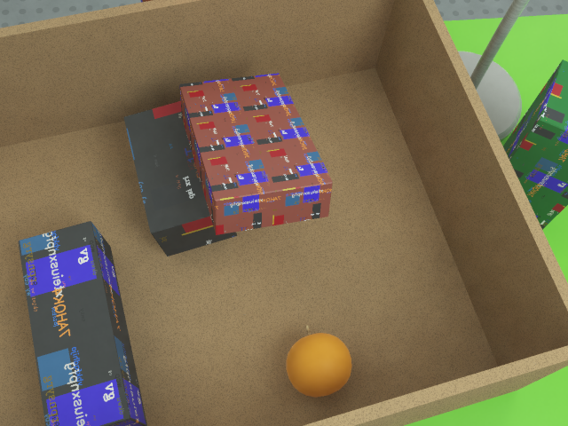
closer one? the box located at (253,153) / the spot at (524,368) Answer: The spot at (524,368) is closer.
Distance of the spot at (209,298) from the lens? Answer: That's 68.1 cm.
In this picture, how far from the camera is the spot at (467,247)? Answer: The spot at (467,247) sits about 67.2 cm away.
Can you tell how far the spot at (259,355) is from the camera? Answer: 66.1 cm or so.
